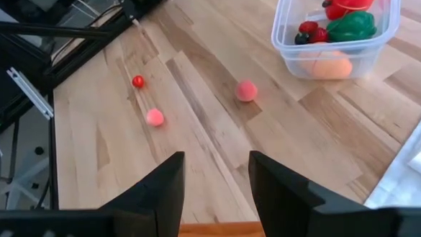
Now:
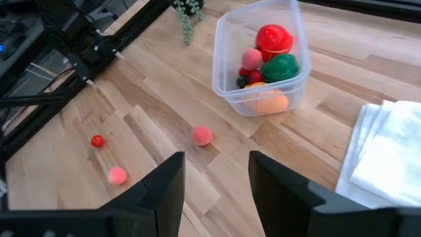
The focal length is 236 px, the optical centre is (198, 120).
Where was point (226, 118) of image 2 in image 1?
[275, 77]
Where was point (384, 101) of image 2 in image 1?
out of view
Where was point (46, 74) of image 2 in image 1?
[90, 12]
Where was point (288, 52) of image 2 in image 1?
[367, 9]
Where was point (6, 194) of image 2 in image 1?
[52, 118]
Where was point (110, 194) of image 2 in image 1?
[146, 135]
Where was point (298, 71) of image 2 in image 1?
[374, 34]
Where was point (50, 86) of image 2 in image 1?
[97, 21]
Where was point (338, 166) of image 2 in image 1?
[396, 146]
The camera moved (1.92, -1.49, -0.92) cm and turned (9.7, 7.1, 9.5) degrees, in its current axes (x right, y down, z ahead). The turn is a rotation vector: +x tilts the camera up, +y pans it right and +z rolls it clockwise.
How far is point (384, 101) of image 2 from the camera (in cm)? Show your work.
Same point in image 1: out of view, so can't triangulate
Depth by eye ≈ 28.7 cm
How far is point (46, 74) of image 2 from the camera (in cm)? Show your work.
Same point in image 1: (90, 12)
Lens distortion: small
Corrected for the turn = (90, 12) rotated by (-9.7, -7.1, -9.5) degrees = (46, 73)
Parallax in y = 73 - 74 = -1 px, too small to triangulate
Depth by eye ≈ 248.2 cm
